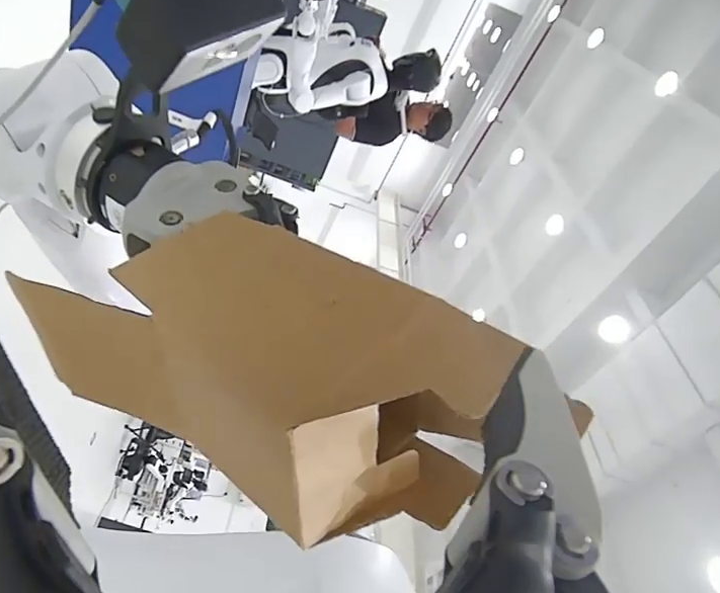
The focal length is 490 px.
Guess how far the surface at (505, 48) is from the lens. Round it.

The depth is 7.2 m.

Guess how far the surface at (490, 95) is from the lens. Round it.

The depth is 7.4 m.

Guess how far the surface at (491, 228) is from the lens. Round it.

The depth is 7.2 m.

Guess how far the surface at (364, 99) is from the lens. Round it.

The depth is 2.4 m.

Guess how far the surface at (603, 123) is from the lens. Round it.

The depth is 6.3 m.

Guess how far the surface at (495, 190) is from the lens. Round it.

The depth is 7.4 m.

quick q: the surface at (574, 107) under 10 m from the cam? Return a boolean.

True

